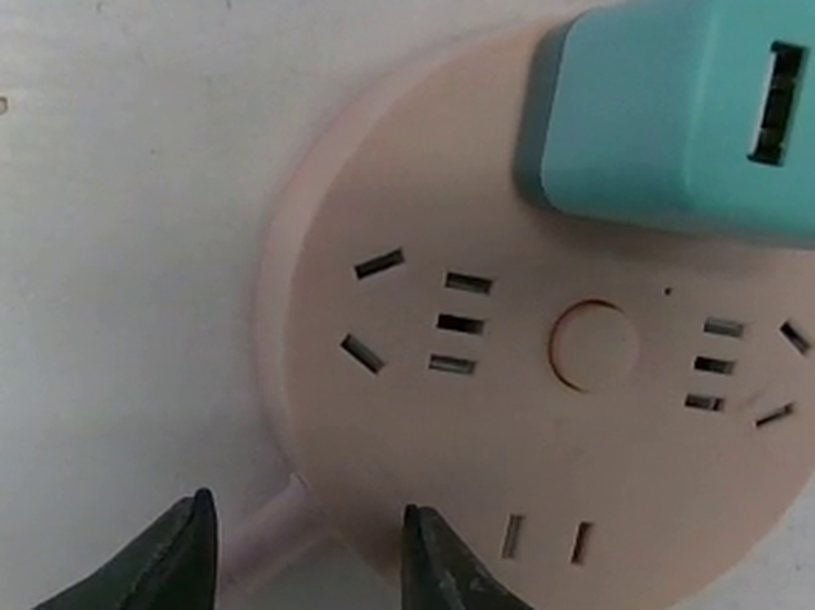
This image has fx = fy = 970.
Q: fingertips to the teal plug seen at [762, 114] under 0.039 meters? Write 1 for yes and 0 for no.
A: 0
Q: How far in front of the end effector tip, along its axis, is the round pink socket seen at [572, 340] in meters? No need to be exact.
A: 0.02 meters
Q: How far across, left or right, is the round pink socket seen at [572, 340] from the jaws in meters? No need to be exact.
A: right by 0.04 meters
